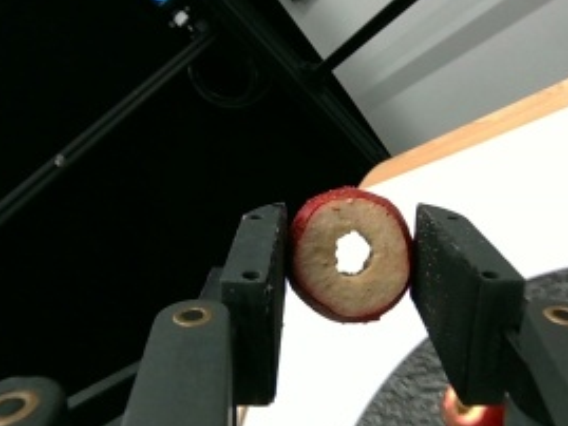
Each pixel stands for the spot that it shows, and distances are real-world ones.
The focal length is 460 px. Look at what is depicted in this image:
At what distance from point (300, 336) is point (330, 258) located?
33.3 cm

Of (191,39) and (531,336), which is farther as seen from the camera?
(191,39)

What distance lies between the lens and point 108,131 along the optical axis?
1.21m

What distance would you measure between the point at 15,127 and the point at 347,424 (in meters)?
1.15

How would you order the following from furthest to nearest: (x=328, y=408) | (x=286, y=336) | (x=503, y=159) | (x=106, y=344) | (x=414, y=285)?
(x=106, y=344)
(x=286, y=336)
(x=503, y=159)
(x=328, y=408)
(x=414, y=285)

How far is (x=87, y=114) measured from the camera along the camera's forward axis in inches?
48.05

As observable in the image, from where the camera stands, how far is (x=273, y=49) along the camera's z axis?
53.51 inches

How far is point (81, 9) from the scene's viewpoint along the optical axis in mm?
1258

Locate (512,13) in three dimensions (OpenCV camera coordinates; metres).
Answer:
(0.626, -0.548, 1.218)

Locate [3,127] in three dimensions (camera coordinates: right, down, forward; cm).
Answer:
(-66.3, -20.3, 112.9)

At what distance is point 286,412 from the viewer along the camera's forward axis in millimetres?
346

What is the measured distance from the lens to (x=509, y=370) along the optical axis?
70 millimetres

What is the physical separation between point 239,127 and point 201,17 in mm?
344

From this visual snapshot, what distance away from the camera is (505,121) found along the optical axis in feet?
1.41

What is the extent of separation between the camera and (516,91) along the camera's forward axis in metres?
1.34

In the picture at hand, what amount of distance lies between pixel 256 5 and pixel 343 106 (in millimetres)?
400

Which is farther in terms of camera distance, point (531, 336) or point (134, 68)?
point (134, 68)
